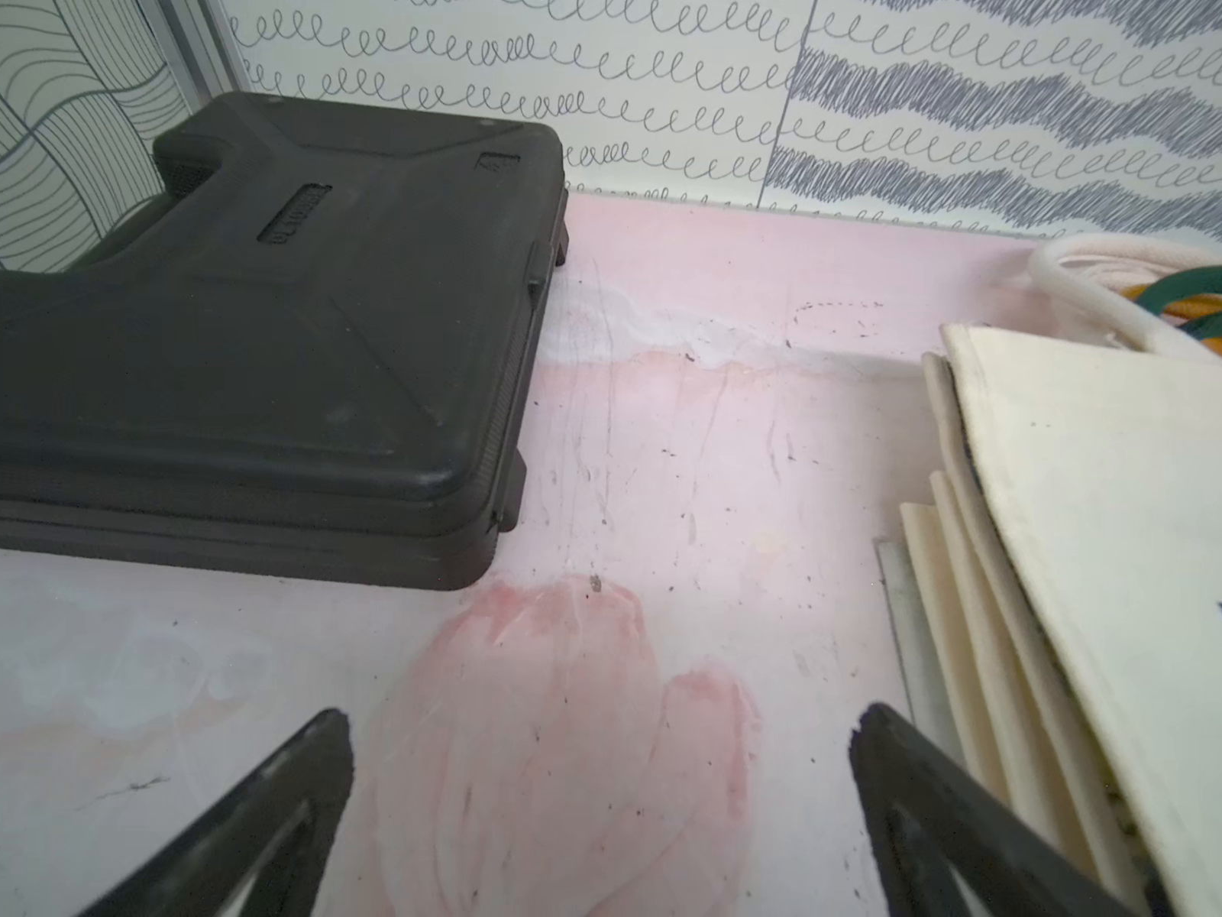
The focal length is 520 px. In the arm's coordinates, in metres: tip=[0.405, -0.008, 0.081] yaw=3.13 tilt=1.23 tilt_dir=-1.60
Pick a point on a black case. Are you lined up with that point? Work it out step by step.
Black case: pixel (250, 396)
Going straight down, the gripper lands at: (590, 812)
Gap right in the image ≈ -0.097 m
Gap up in the image ≈ 0.076 m
Image right, in the arm's axes = (cos(yaw), sin(yaw)) = (cos(3.13), sin(3.13)) = (-1.000, 0.012)
Image up, in the arm's axes = (-sin(yaw), cos(yaw)) = (-0.012, -1.000)
Move = gap right · image right + gap up · image up = -0.097 · (-1.000, 0.012) + 0.076 · (-0.012, -1.000) = (0.096, -0.077) m
Target = tip + move = (0.405, -0.008) + (0.096, -0.077) = (0.501, -0.085) m
Distance to move = √(0.096² + (-0.077)²) = 0.123 m
Lined up (within 0.02 m)? 0.123 ≥ 0.02, so no
